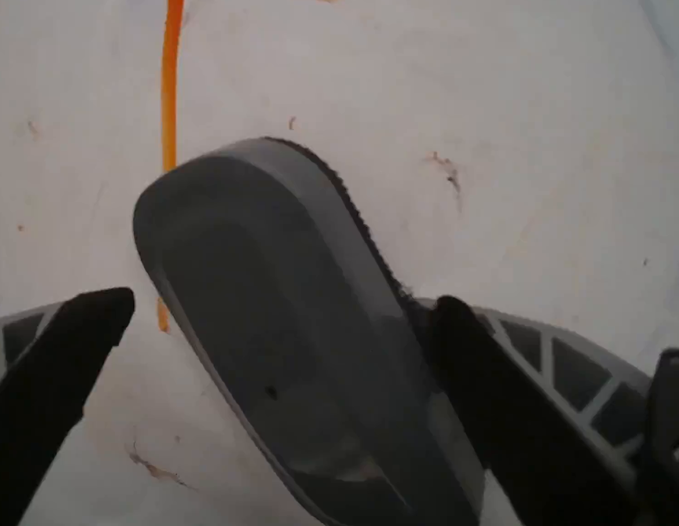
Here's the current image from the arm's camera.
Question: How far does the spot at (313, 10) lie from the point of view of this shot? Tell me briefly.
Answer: That's 9.3 centimeters.

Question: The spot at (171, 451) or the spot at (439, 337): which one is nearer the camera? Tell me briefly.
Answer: The spot at (439, 337) is closer.

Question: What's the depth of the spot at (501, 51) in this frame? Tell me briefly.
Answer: The camera is 9.1 centimeters from the spot at (501, 51).

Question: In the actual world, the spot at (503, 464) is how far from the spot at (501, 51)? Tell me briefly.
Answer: My estimate is 8.1 centimeters.

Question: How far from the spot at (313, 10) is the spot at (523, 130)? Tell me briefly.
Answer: I get 5.5 centimeters.

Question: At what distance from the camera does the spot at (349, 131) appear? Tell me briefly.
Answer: Close to 10.6 centimeters.

